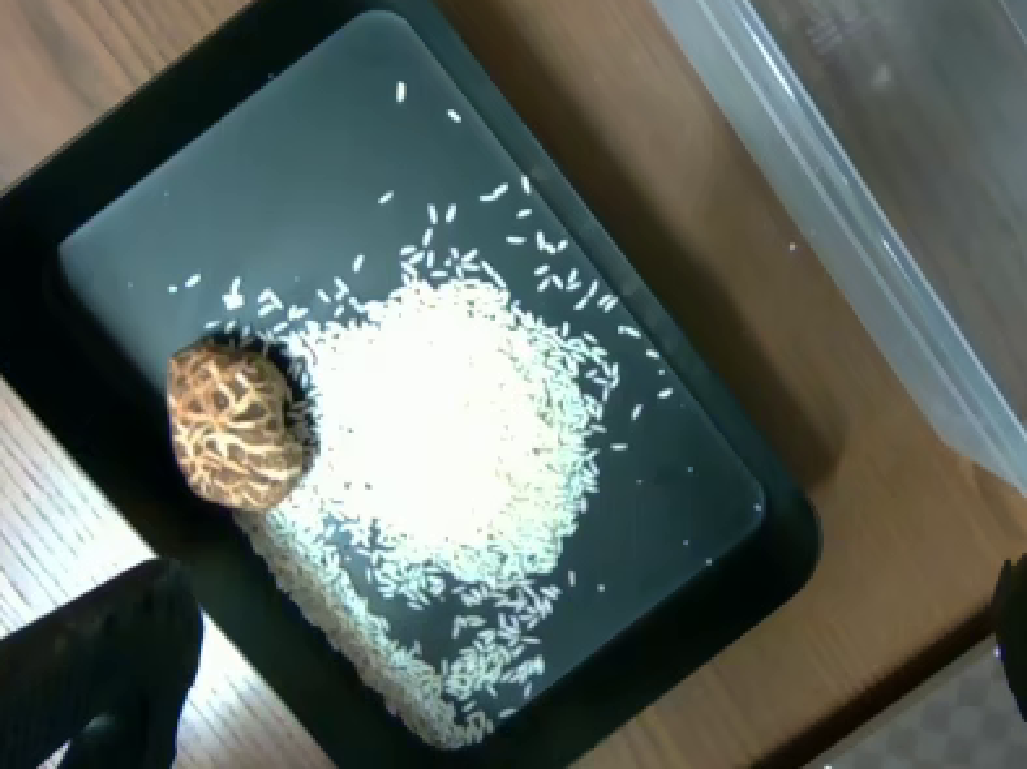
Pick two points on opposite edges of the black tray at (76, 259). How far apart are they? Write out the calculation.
True size: about 28.5 cm
Edges: (141, 91), (623, 720)
Size in pixels = sqrt((623 - 141)^2 + (720 - 91)^2) = 792 px
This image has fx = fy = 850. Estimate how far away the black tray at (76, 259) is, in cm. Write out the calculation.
Distance from the camera = focal length * true size / size in pixels = 850 * 28.5 / 792 = 30.6 cm
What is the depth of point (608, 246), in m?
0.318
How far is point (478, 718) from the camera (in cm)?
33.3
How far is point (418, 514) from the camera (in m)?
0.326
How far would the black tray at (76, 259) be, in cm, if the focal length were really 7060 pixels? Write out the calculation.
Distance from the camera = focal length * true size / size in pixels = 7060 * 28.5 / 792 = 254.1 cm
